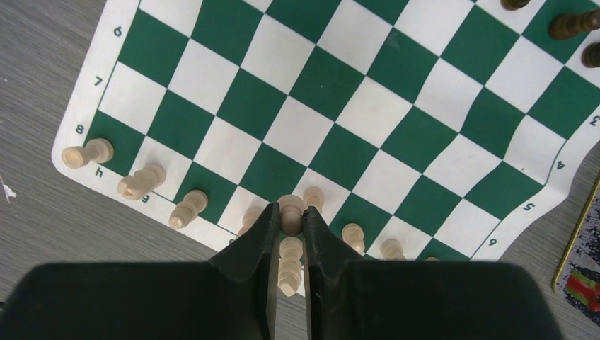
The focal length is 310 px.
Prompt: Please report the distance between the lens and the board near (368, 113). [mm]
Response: ~209 mm

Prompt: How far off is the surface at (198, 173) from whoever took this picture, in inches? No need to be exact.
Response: ~9 in

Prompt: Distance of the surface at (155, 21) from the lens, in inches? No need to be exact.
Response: ~8 in

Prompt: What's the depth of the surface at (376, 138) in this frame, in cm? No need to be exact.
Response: ~21 cm

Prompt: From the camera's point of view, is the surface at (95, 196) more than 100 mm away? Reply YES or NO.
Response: YES

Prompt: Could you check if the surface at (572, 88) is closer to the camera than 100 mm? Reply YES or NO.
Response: NO

